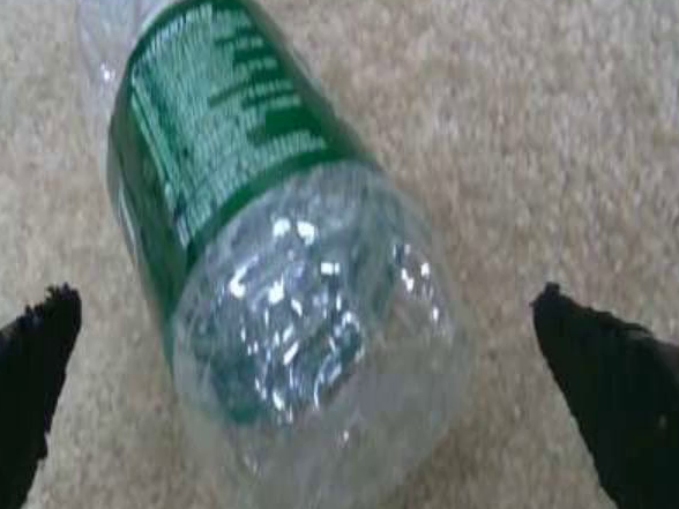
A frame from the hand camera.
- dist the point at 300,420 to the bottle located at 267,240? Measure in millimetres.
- 27 millimetres
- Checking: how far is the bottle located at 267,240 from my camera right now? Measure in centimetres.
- 10.2 centimetres
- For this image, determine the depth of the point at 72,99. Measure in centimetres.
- 21.4 centimetres
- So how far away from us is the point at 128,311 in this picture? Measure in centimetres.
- 17.2 centimetres
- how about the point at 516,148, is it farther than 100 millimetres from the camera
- yes
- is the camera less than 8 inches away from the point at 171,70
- yes
